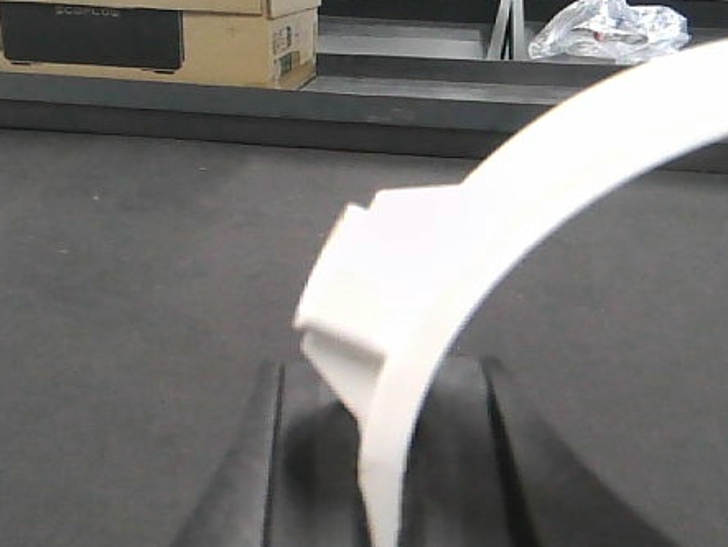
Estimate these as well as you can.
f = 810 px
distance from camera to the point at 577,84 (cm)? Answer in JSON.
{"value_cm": 119.3}

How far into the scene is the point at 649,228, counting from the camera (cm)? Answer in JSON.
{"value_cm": 82.6}

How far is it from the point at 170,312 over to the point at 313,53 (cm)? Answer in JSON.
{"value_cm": 59.8}

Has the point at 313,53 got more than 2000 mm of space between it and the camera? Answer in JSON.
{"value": false}

